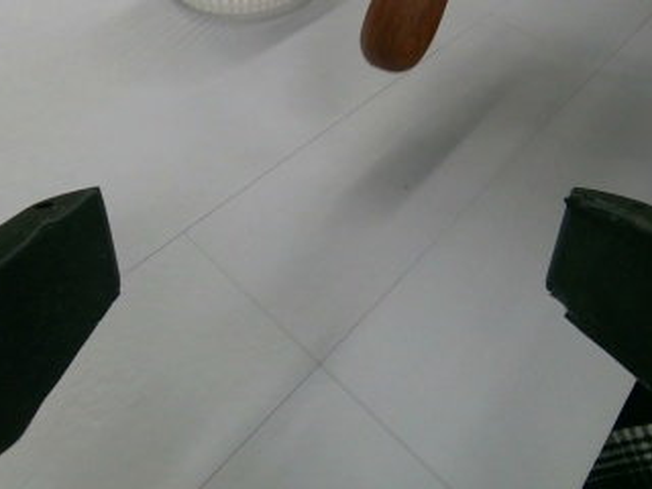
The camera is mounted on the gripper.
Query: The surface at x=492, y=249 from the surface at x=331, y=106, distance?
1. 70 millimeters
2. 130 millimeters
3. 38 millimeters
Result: 2. 130 millimeters
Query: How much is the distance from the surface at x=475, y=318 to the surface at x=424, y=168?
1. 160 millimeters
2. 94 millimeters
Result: 2. 94 millimeters
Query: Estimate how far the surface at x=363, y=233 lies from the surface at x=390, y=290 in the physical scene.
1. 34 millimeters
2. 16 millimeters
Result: 1. 34 millimeters
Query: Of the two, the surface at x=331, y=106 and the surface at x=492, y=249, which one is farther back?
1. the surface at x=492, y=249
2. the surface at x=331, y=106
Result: 2. the surface at x=331, y=106
